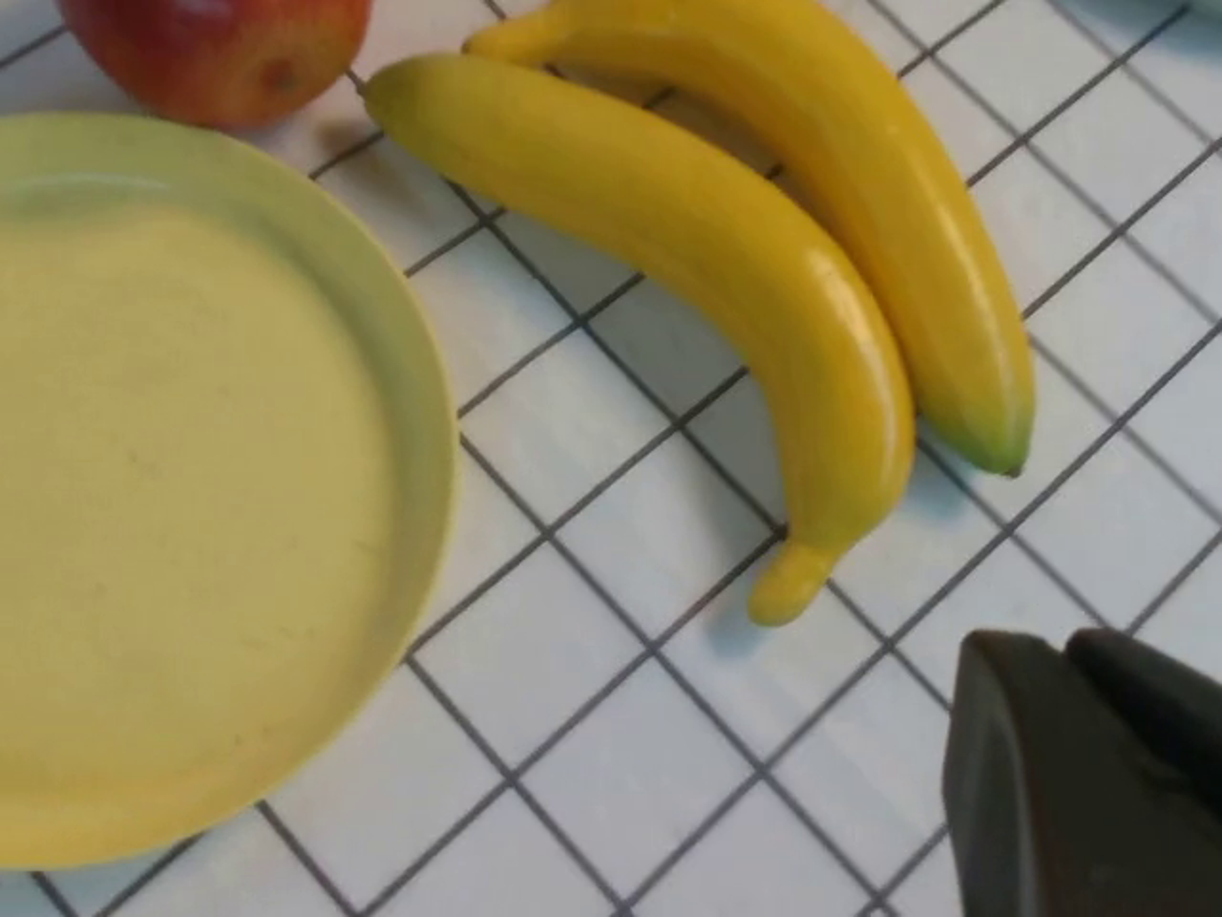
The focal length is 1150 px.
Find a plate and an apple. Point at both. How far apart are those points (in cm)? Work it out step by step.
Plate: at (189, 478), depth ≈ 29.1 cm
Apple: at (222, 48), depth ≈ 27.4 cm
Difference in the image plane ≈ 10.3 cm
Depth difference = 29.1 − 27.4 = 1.7 cm
Straight-line distance = √(difference in the image plane² + depth difference²) = √(10.3² + 1.7²) = 10.4 cm
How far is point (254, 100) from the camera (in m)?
0.293
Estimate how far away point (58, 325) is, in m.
0.299
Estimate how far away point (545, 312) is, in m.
0.313
